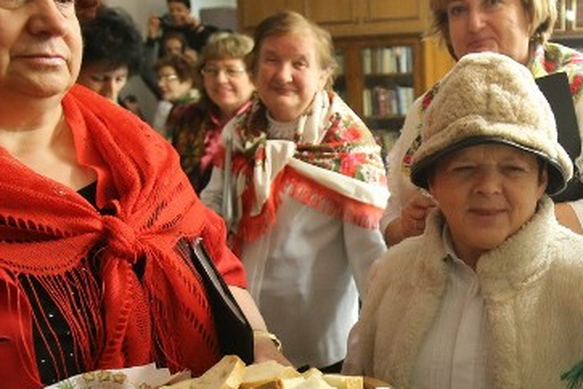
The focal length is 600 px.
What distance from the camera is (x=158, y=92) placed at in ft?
16.5

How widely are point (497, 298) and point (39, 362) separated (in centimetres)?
69

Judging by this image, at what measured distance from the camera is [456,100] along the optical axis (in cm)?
95

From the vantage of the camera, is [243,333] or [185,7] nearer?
[243,333]

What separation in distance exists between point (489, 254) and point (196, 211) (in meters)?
0.58

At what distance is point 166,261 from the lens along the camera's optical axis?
41.8 inches

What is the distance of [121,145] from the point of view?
1193 millimetres

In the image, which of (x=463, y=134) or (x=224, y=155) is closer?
(x=463, y=134)

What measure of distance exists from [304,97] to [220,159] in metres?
0.47

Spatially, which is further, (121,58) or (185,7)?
(185,7)

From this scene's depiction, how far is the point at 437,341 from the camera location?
99 centimetres

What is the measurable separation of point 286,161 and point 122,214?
1.06m

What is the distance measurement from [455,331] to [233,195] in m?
1.35

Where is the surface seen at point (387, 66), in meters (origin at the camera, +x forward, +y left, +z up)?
(5.73, -0.94, 1.20)

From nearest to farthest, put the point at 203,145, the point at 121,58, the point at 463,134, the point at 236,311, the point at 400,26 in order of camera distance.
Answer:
the point at 463,134 < the point at 236,311 < the point at 121,58 < the point at 203,145 < the point at 400,26

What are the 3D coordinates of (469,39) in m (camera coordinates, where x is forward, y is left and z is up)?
(1.47, -0.45, 0.39)

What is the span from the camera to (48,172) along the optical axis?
1.10 meters

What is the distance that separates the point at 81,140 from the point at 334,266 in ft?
3.52

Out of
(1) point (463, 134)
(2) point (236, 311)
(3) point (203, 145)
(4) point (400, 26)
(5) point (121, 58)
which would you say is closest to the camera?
(1) point (463, 134)

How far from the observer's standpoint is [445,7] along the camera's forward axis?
5.09 feet

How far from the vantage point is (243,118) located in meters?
2.35

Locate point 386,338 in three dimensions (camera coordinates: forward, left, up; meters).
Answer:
(1.06, -0.17, -0.26)

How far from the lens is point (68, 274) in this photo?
1005mm
